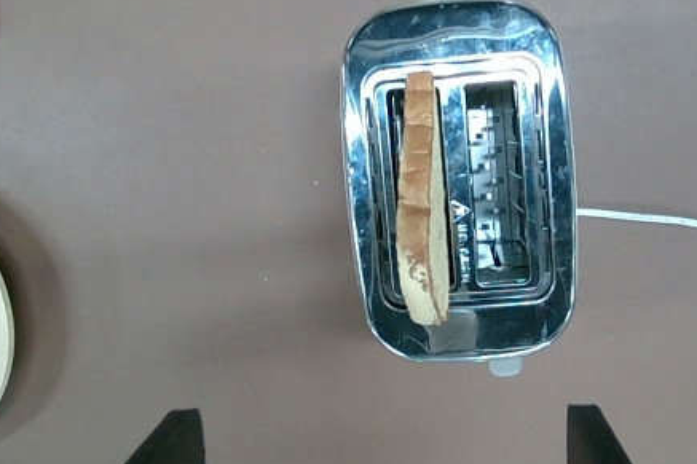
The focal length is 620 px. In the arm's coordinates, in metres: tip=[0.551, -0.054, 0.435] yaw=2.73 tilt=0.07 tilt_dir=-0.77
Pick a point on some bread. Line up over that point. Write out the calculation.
Bread: at (420, 224)
Going straight down, the gripper lands at: (426, 274)
Error right in the picture: about -0.003 m
Error up in the picture: about 0.028 m
Picture right, in the arm's axes = (cos(yaw), sin(yaw)) = (cos(2.73), sin(2.73)) = (-0.916, 0.400)
Picture up, in the arm's axes = (-sin(yaw), cos(yaw)) = (-0.400, -0.916)
Move = error right * picture right + error up * picture up = -0.003 * (-0.916, 0.400) + 0.028 * (-0.400, -0.916) = (-0.008, -0.027) m
Target = tip + move = (0.551, -0.054) + (-0.008, -0.027) = (0.543, -0.081) m
Length of the move = sqrt((-0.008)^2 + (-0.027)^2) = 0.028 m
Lined up before the move (within 0.02 m)? 0.028 >= 0.02, so no
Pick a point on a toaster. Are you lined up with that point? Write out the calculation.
Toaster: at (492, 51)
Going straight down, the gripper lands at: (426, 274)
Error right in the picture: about 0.040 m
Error up in the picture: about 0.130 m
Picture right, in the arm's axes = (cos(yaw), sin(yaw)) = (cos(2.73), sin(2.73)) = (-0.916, 0.400)
Picture up, in the arm's axes = (-sin(yaw), cos(yaw)) = (-0.400, -0.916)
Move = error right * picture right + error up * picture up = 0.040 * (-0.916, 0.400) + 0.130 * (-0.400, -0.916) = (-0.089, -0.103) m
Target = tip + move = (0.551, -0.054) + (-0.089, -0.103) = (0.462, -0.157) m
Length of the move = sqrt((-0.089)^2 + (-0.103)^2) = 0.136 m
Lined up (within 0.02 m)? 0.136 >= 0.02, so no
